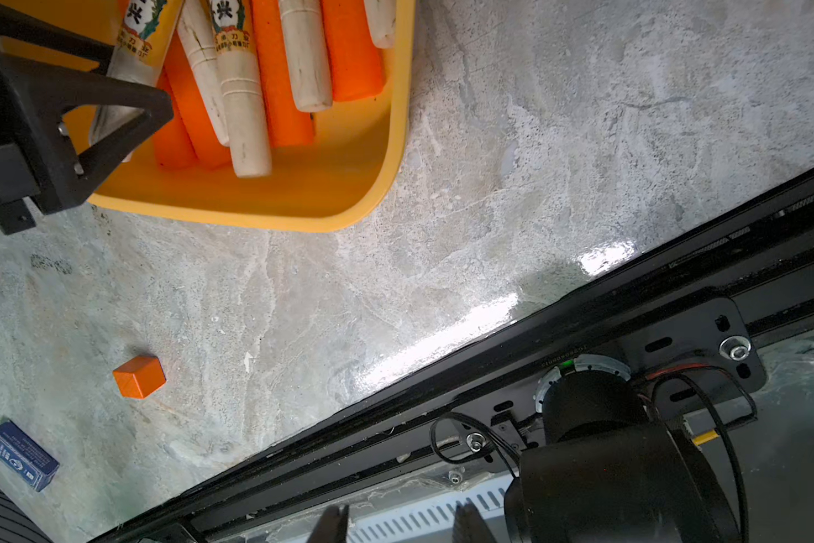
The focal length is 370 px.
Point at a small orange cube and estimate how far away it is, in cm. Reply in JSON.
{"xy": [141, 377], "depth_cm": 37.0}
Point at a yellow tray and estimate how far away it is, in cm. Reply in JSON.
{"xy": [366, 145], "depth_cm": 24.8}
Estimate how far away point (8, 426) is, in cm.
51.2
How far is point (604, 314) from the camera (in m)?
0.254
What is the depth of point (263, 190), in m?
0.241
